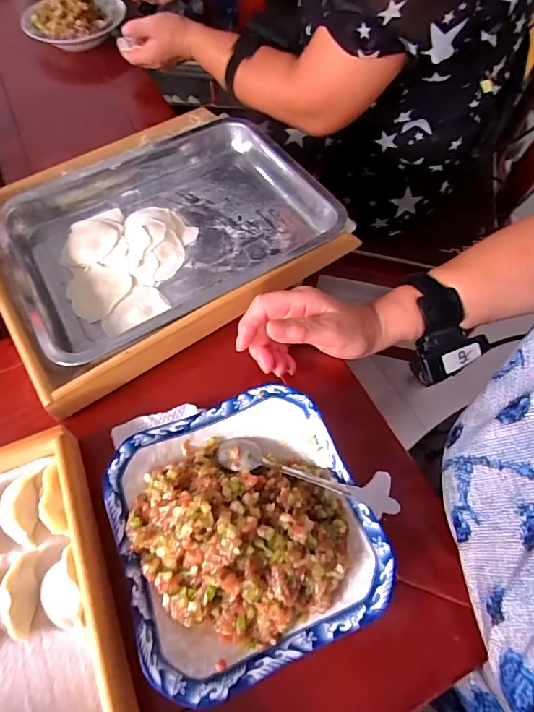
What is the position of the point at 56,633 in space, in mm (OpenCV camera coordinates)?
(-156, 199, 309)

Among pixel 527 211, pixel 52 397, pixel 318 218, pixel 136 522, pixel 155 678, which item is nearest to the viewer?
pixel 155 678

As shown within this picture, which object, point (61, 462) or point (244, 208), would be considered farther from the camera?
point (244, 208)

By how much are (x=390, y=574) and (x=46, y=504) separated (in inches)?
10.18

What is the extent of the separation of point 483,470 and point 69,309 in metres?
0.403

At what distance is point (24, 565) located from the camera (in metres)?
0.315

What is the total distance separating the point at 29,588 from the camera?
31.0 cm

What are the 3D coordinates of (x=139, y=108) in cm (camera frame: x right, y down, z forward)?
(-21.7, -41.4, 66.0)

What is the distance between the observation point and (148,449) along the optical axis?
349 millimetres

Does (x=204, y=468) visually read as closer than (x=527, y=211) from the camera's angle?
Yes

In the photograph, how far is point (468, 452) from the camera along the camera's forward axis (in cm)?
30.8

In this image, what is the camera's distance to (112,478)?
33.1cm

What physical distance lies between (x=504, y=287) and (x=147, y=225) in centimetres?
37.8

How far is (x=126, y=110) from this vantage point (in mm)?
671

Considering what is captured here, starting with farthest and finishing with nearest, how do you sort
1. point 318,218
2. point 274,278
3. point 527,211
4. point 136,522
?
point 527,211 → point 318,218 → point 274,278 → point 136,522

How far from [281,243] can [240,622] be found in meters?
0.368

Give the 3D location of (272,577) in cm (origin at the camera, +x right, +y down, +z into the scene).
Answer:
(0.0, 14.6, 29.5)

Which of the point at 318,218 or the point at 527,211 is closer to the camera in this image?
the point at 318,218

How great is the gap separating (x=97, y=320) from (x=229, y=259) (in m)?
0.161

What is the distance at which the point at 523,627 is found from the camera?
263mm

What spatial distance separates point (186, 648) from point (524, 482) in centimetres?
24.3

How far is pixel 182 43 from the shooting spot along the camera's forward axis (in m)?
0.561

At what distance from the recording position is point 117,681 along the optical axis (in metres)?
0.279
